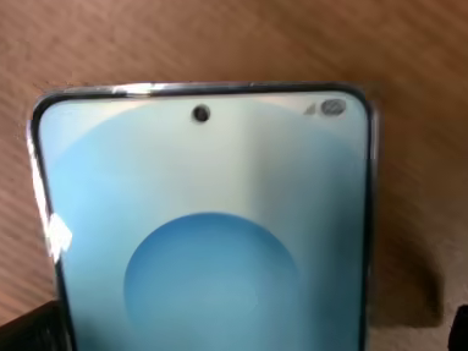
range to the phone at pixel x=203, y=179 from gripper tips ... 1.5 inches
